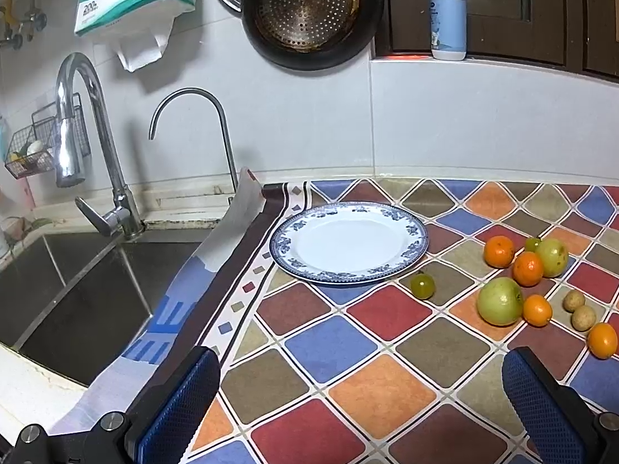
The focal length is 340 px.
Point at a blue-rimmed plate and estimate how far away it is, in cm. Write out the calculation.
Location: (344, 243)
Endpoints: (270, 250), (427, 236)
Apparent size = sqrt((427 - 270)**2 + (250 - 236)**2) = 158 px
Real size ~ 21.5 cm
Depth = focal length * real size / apparent size = 340 * 21.5 / 158 = 46.3 cm
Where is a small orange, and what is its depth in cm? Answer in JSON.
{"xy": [499, 248], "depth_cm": 40.1}
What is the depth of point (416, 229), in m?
0.486
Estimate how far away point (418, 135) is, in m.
0.549
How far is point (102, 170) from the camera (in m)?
0.625
